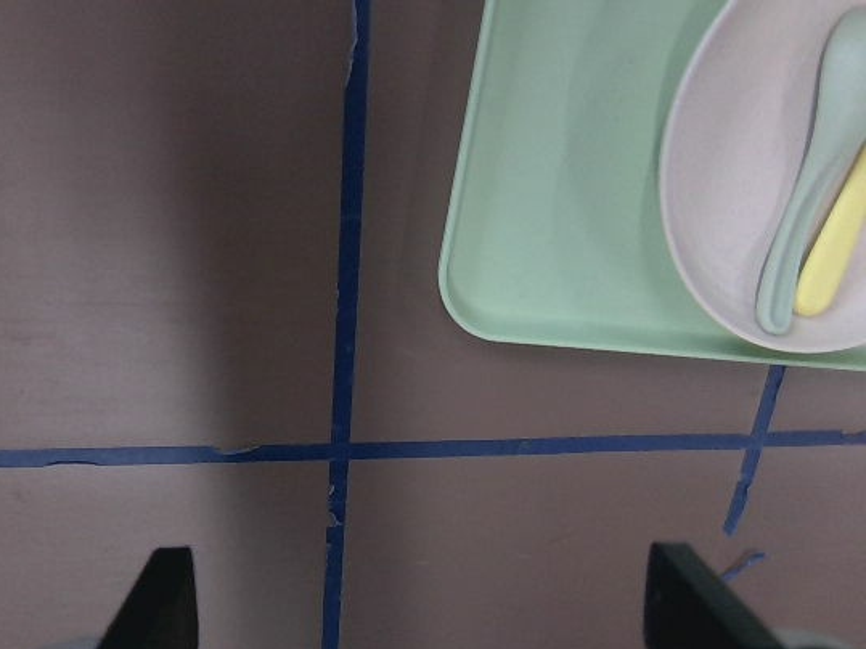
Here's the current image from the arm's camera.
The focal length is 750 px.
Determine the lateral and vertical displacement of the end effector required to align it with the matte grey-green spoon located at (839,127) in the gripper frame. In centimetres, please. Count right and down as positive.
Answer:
(+20.8, -11.6)
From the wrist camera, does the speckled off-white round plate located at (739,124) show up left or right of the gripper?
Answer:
right
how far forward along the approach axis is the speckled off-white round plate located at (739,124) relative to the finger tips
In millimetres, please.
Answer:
223
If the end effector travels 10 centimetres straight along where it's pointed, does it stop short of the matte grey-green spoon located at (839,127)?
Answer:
yes
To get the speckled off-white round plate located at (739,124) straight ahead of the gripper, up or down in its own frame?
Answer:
up
